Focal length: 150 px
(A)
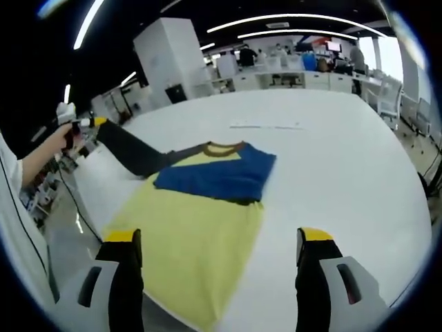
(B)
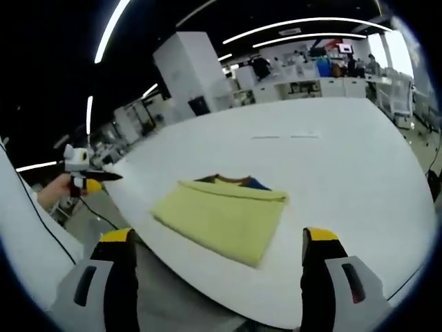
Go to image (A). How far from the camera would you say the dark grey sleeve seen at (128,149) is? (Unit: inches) 16.8 inches
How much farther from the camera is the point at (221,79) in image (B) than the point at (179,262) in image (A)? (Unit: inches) 112.4 inches
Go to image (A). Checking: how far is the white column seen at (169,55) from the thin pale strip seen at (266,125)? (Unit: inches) 114.2 inches
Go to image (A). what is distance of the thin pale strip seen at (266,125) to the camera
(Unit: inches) 19.1 inches
